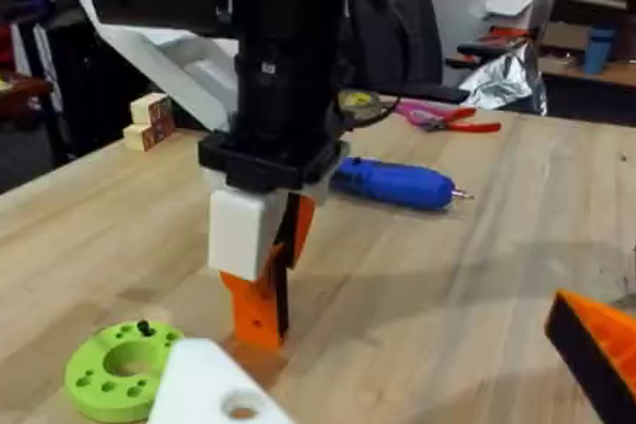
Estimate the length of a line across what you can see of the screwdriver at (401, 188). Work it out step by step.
Physical size ~ 4.5 cm
Edges: (398, 205), (407, 165)
Size in pixels = sqrt((407 - 398)**2 + (205 - 165)**2) = 41 px
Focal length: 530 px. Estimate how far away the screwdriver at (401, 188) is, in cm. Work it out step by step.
Distance from the camera = focal length * physical size / size in pixels = 530 * 4.5 / 41 = 58.2 cm
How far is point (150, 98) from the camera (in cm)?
78.1
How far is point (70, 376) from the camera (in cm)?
36.5
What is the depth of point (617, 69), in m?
1.744
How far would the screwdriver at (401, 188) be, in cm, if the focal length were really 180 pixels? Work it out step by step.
Distance from the camera = focal length * physical size / size in pixels = 180 * 4.5 / 41 = 19.8 cm
